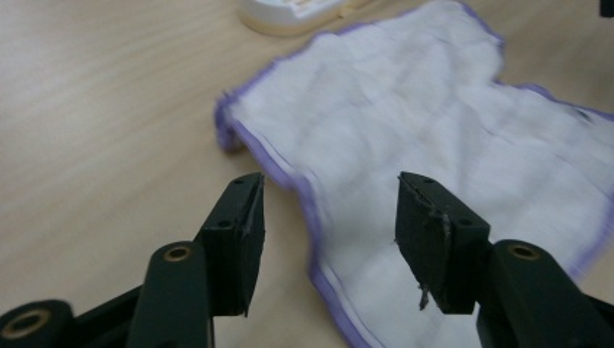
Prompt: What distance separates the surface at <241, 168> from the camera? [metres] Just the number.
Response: 0.178

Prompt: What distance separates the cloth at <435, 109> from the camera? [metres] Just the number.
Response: 0.225

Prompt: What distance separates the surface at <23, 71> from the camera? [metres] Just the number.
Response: 0.197

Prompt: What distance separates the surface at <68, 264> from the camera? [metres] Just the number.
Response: 0.138

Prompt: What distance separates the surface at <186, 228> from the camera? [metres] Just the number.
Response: 0.154

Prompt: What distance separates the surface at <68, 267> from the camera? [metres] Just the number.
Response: 0.138

